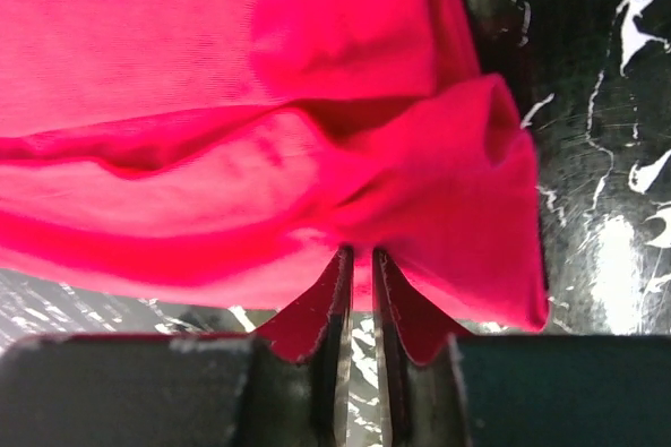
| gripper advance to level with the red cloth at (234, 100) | 24 millimeters. |
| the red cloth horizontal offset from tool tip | 37 millimeters to the left. |
